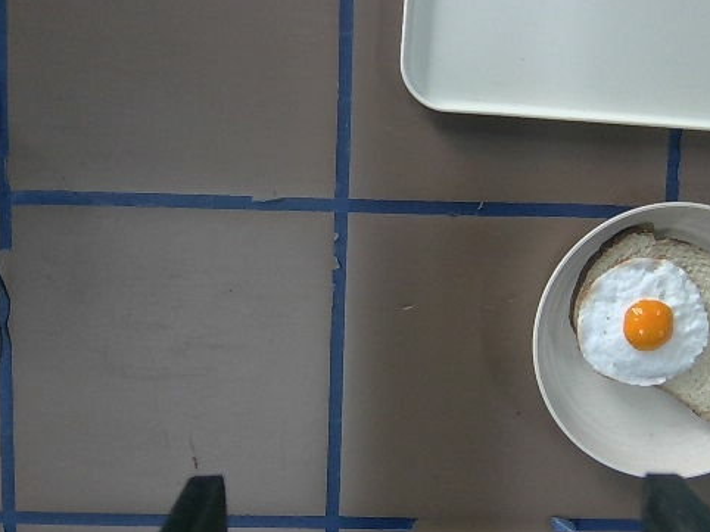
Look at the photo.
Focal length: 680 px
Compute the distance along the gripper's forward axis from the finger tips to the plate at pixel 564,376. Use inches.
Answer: 13.1
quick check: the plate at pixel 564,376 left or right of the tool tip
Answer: right
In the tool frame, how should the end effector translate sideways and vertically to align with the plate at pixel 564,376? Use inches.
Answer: right by 4.9 and down by 2.9
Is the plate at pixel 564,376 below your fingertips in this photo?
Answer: no
